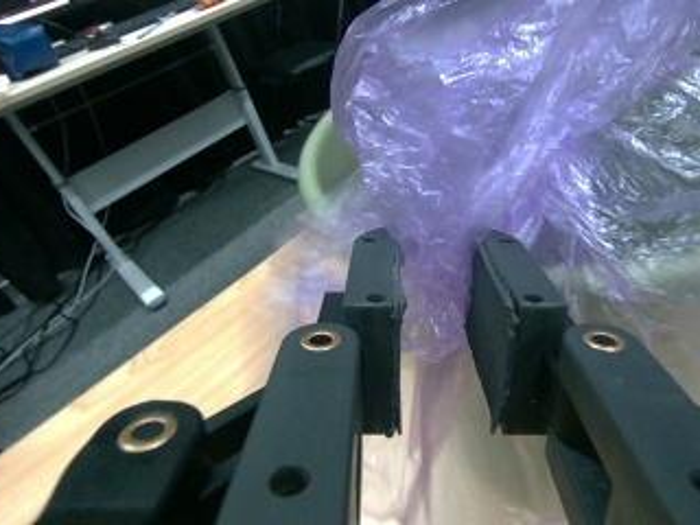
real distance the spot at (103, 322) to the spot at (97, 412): 1.40 m
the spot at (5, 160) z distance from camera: 1.70 m
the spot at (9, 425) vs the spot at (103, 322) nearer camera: the spot at (9, 425)
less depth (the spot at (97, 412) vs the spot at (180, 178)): the spot at (97, 412)
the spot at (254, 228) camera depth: 1.87 m
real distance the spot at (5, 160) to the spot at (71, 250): 0.38 m
